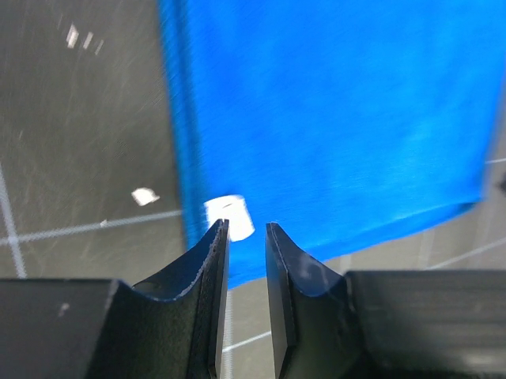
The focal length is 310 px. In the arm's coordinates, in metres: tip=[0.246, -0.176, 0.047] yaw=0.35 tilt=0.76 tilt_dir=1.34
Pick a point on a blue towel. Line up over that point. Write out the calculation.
Blue towel: pixel (343, 114)
Where the gripper would land: (220, 209)
Gap right in the image ~ 0.082 m
Gap up in the image ~ 0.053 m
Image right, in the arm's axes = (cos(yaw), sin(yaw)) = (cos(0.35), sin(0.35)) = (0.939, 0.343)
Image up, in the arm's axes = (-sin(yaw), cos(yaw)) = (-0.343, 0.939)
Move = gap right * image right + gap up * image up = 0.082 * (0.939, 0.343) + 0.053 * (-0.343, 0.939) = (0.059, 0.078) m
Target = tip + move = (0.246, -0.176) + (0.059, 0.078) = (0.305, -0.098) m
Distance to move = sqrt(0.059**2 + 0.078**2) = 0.098 m
Already lined up (within 0.02 m)? 0.098 >= 0.02, so no
